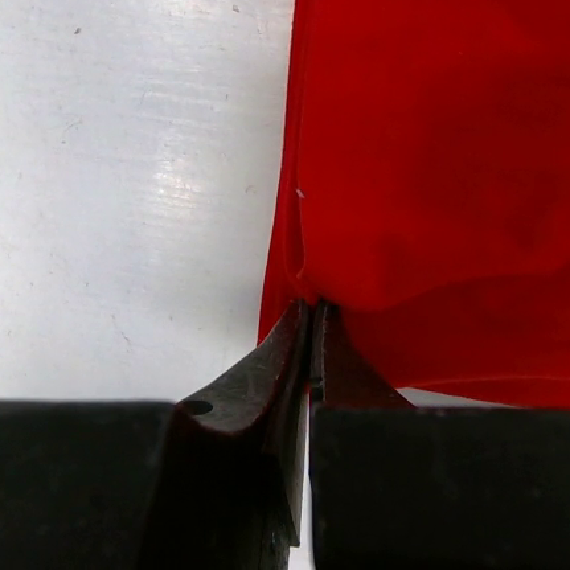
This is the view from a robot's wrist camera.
Please report the left/right offset of the red cloth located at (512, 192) from the gripper. Give it in meters.
right: 0.050 m

Ignoring left-right and up-down, how far ahead of the fingers along the gripper's axis is the red cloth? Give it in meters.
0.013 m

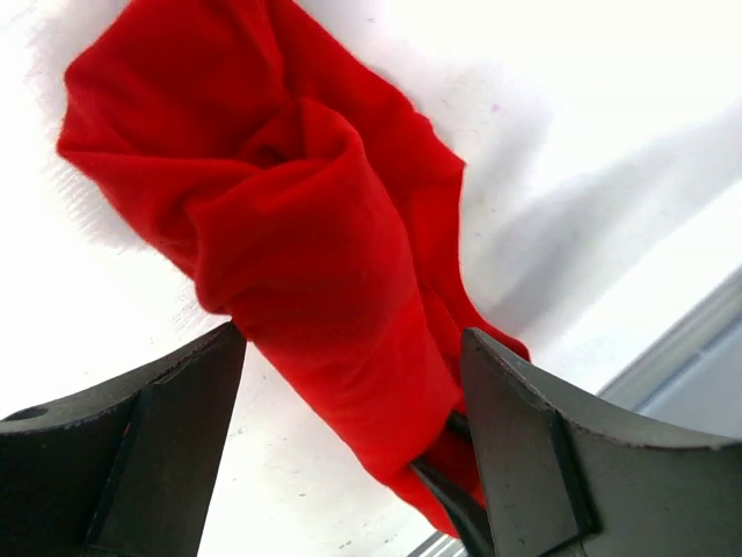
Please report the left/right offset of the red fabric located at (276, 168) from the gripper. Give it in meters.
left: 0.019 m

Ignoring left-right and up-down, how far ahead of the fingers along the gripper's axis is the red fabric? Give it in meters.
0.019 m

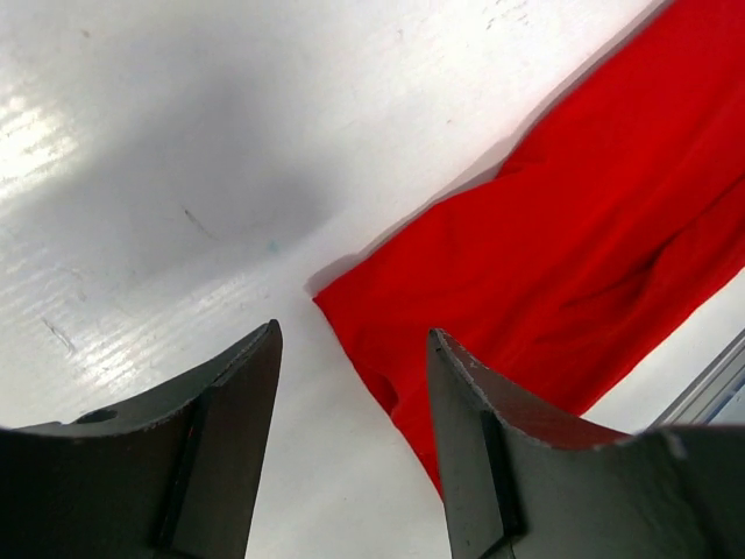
Please report the left/right offset of the red cloth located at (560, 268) from the gripper. Give it in meters.
right: 0.123 m

Ignoring left-right and up-down, how far ahead of the fingers along the gripper's axis is the red cloth? Give it in meters.
0.108 m

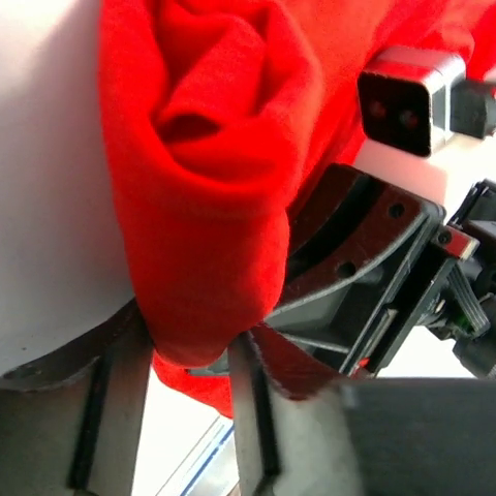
Please report the left/right offset of the red cloth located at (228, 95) from the gripper. Give it in meters.
right: 0.011 m

